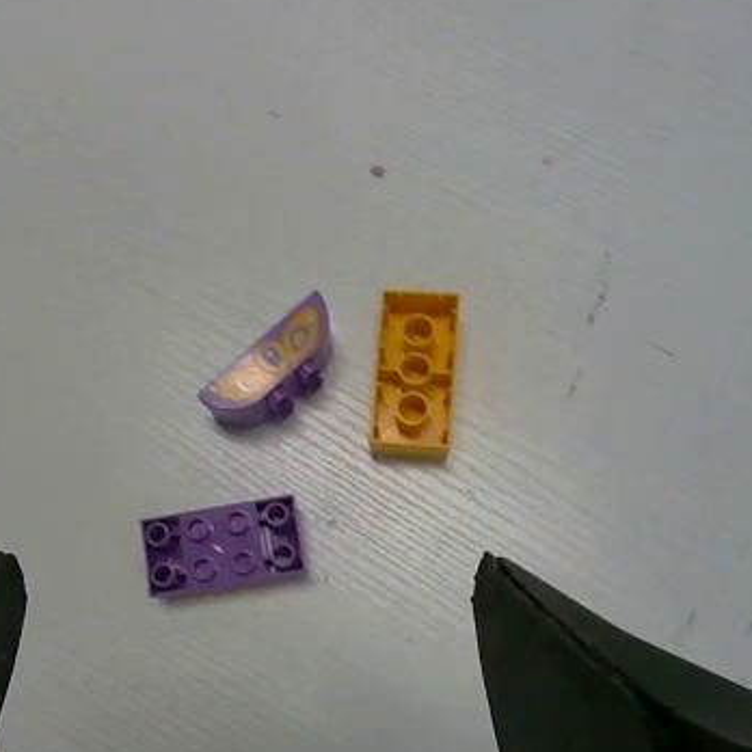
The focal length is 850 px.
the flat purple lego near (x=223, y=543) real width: 1.3in
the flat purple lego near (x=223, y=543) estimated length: 2.5in
